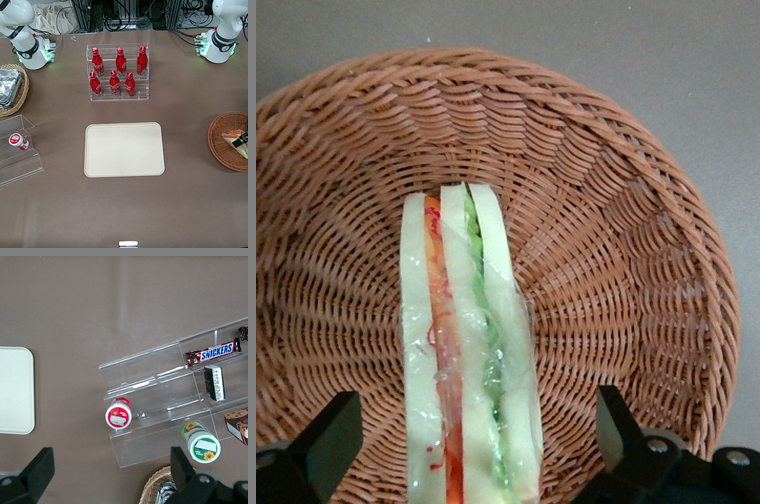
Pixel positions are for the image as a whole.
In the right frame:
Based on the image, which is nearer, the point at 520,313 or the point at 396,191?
the point at 520,313

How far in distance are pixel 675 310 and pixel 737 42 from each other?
0.161 metres

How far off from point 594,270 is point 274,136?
0.175 metres

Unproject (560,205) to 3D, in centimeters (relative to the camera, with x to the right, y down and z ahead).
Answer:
(3.0, -2.6, 23.0)

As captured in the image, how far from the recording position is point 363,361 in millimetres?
250

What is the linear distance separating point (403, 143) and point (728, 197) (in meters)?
0.195

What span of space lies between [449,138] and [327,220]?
0.277ft

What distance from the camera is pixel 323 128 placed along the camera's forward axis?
20.3 cm

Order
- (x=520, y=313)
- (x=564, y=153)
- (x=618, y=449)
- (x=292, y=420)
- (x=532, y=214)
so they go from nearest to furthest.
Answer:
(x=618, y=449), (x=520, y=313), (x=564, y=153), (x=532, y=214), (x=292, y=420)

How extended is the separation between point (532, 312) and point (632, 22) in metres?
0.178

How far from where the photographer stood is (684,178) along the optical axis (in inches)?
7.31

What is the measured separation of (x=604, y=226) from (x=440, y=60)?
0.397 feet

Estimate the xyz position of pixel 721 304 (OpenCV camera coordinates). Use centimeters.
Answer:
(10.6, 2.6, 19.3)

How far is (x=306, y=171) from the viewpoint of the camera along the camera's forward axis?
22.0 cm

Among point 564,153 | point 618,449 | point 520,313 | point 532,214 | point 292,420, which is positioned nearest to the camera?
point 618,449

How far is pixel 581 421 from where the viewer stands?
0.826 feet

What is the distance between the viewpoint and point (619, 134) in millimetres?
187

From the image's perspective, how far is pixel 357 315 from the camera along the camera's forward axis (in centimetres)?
24.7

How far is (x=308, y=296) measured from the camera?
0.245m

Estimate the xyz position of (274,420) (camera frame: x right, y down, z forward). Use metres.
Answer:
(-0.136, 0.099, 0.246)

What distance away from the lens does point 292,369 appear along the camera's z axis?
254mm

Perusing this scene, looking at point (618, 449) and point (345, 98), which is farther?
point (345, 98)

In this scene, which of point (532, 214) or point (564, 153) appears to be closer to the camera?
point (564, 153)
